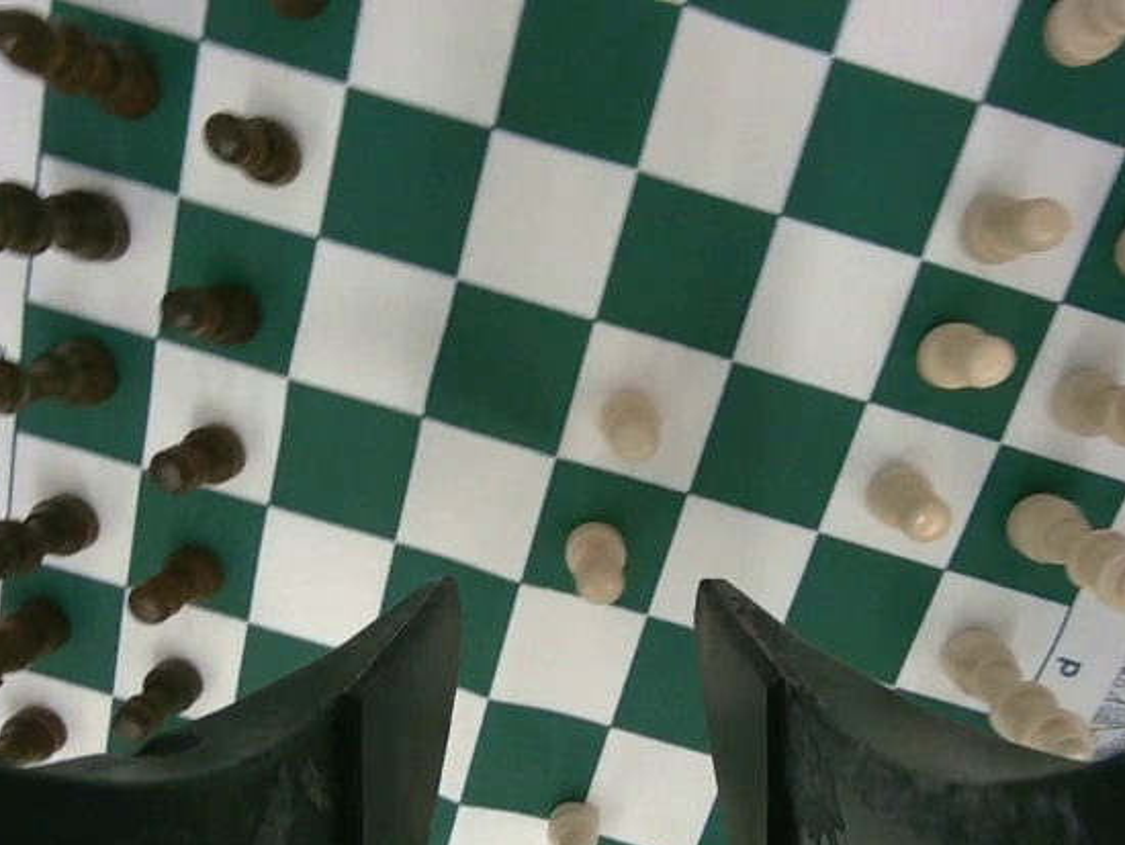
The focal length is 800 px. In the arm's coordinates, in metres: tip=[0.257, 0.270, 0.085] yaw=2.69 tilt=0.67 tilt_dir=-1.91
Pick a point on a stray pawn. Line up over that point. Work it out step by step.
Stray pawn: pixel (596, 563)
Spot straight below the gripper: (597, 517)
Offset right in the picture ≈ 0.001 m
Offset up in the picture ≈ -0.007 m
Picture right, in the arm's axes = (cos(yaw), sin(yaw)) = (cos(2.69), sin(2.69)) = (-0.900, 0.436)
Picture up, in the arm's axes = (-sin(yaw), cos(yaw)) = (-0.436, -0.900)
Move = offset right × picture right + offset up × picture up = 0.001 × (-0.900, 0.436) + (-0.007) × (-0.436, -0.900) = (0.002, 0.007) m
Goal = tip + move = (0.257, 0.270) + (0.002, 0.007) = (0.259, 0.277) m
Distance to move = √(0.002² + 0.007²) = 0.007 m
Lined up already (within 0.02 m)? 0.007 < 0.02, so yes
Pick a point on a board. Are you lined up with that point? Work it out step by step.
Board: pixel (532, 215)
Spot straight below the gripper: (597, 517)
Offset right in the picture ≈ -0.016 m
Offset up in the picture ≈ 0.078 m
Picture right, in the arm's axes = (cos(yaw), sin(yaw)) = (cos(2.69), sin(2.69)) = (-0.900, 0.436)
Picture up, in the arm's axes = (-sin(yaw), cos(yaw)) = (-0.436, -0.900)
Move = offset right × picture right + offset up × picture up = -0.016 × (-0.900, 0.436) + 0.078 × (-0.436, -0.900) = (-0.020, -0.077) m
Goal = tip + move = (0.257, 0.270) + (-0.020, -0.077) = (0.237, 0.193) m
Distance to move = √((-0.020)² + (-0.077)²) = 0.080 m
Lined up (within 0.02 m)? 0.080 ≥ 0.02, so no
